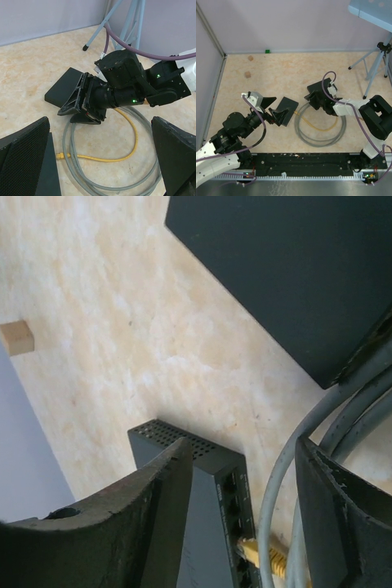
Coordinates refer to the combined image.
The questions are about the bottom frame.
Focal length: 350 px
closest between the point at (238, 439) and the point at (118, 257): point at (238, 439)
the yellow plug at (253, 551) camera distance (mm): 207
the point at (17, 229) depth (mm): 394
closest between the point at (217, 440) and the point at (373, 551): point at (373, 551)
